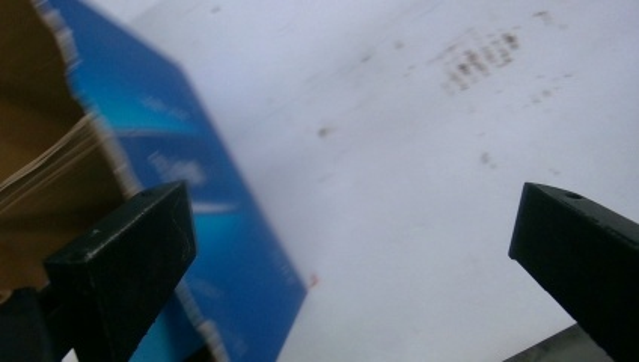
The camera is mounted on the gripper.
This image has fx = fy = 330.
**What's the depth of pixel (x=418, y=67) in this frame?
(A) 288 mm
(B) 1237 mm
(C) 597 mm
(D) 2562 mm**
(A)

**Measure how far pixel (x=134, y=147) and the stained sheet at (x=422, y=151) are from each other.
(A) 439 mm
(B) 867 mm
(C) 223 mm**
(C)

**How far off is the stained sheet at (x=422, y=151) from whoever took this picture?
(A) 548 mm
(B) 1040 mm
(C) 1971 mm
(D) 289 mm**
(D)

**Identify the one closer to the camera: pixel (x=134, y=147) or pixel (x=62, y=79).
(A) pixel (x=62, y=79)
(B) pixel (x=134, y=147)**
(B)

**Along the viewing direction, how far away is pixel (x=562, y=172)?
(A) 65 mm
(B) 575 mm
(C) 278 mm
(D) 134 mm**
(C)

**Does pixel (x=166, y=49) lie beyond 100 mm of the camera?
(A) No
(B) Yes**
(B)

